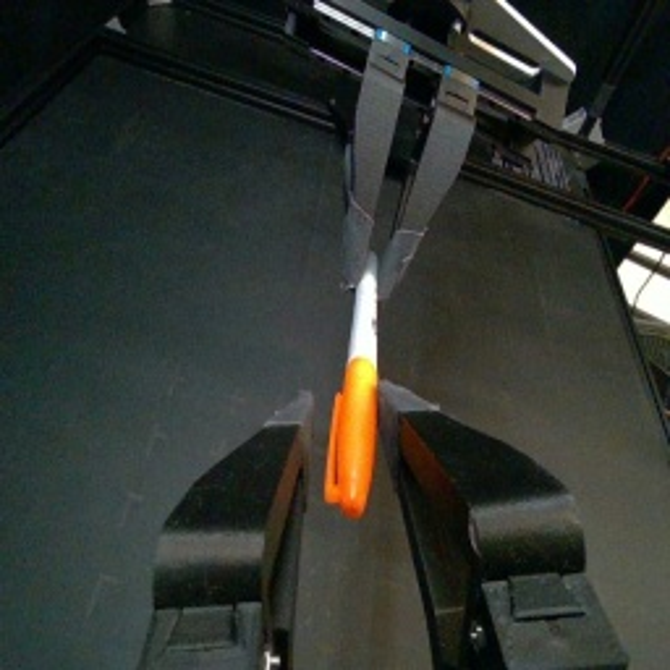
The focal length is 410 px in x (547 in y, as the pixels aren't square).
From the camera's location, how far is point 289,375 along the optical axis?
1.205 feet

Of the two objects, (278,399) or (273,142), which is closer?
(278,399)

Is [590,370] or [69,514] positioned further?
[590,370]

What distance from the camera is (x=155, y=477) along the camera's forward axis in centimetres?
30.3

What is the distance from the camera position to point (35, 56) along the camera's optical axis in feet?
1.644

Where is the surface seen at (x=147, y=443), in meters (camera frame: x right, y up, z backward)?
(-0.143, -0.060, -0.314)

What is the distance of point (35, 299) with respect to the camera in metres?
0.355

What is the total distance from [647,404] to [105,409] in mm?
532

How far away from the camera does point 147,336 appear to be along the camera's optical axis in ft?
1.180

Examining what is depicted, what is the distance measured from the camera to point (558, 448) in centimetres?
38.5

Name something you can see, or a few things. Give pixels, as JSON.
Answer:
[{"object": "orange cap", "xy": [349, 433]}]

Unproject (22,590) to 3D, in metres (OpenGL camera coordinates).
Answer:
(-0.195, -0.117, -0.254)

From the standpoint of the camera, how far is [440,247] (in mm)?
497

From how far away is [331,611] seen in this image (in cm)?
28.2

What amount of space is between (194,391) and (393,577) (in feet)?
0.634

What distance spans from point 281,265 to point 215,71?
0.940 ft

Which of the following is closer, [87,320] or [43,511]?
[43,511]

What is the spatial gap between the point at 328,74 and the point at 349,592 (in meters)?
0.579
